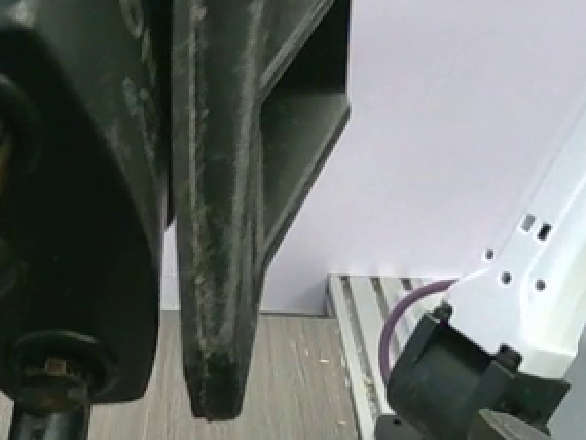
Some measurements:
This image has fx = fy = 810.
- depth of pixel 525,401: 16.3 inches
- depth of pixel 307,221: 29.7 inches
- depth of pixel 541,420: 16.7 inches
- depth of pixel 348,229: 30.0 inches
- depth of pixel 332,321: 28.1 inches
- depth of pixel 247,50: 3.6 inches
